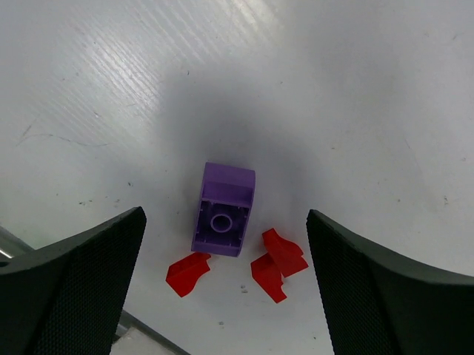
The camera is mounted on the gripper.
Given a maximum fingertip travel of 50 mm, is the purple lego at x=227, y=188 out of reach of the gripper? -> no
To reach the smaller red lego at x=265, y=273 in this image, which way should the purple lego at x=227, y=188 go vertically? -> down
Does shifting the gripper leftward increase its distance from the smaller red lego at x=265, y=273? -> yes
